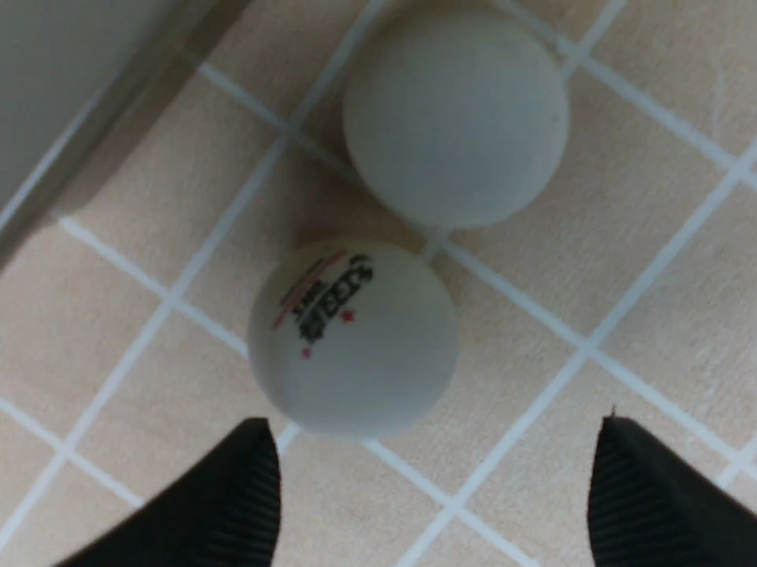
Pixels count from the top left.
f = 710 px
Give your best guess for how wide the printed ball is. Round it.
4 cm.
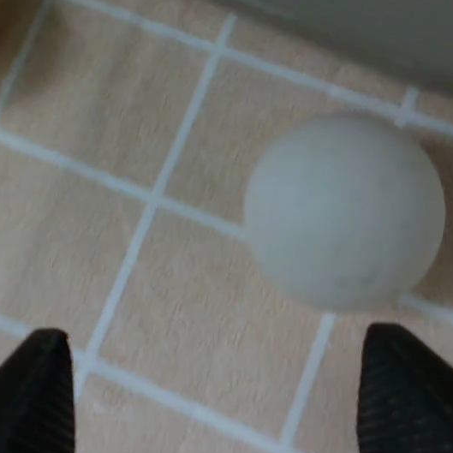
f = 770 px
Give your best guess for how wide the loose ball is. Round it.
4 cm.
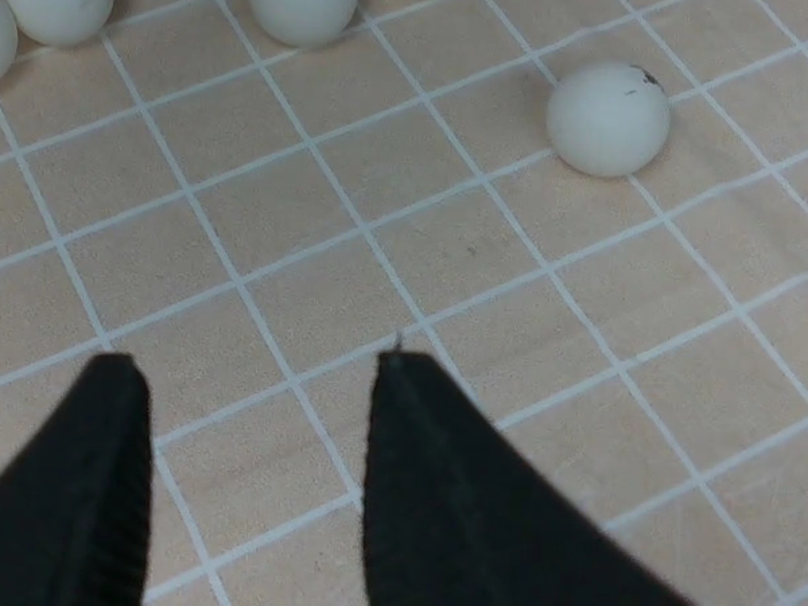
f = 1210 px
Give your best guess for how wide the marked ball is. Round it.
4 cm.
